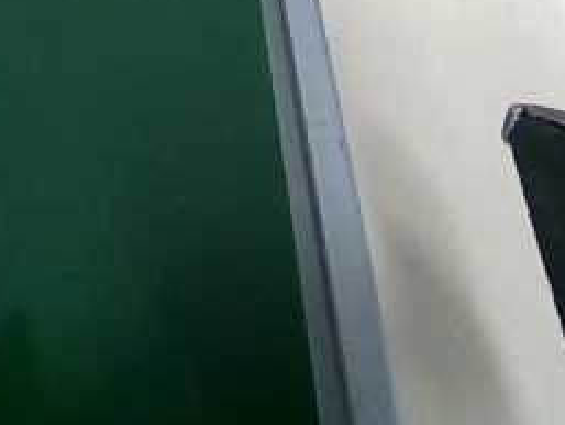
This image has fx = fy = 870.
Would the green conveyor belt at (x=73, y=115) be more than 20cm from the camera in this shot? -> No
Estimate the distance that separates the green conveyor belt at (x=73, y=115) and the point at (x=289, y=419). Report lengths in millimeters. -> Approximately 52mm.
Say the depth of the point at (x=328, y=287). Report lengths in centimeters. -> About 11.8cm.
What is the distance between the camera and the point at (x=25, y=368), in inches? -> About 4.0in.
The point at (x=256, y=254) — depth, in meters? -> Maybe 0.119m.
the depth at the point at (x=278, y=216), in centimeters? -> Roughly 12.2cm from the viewpoint.
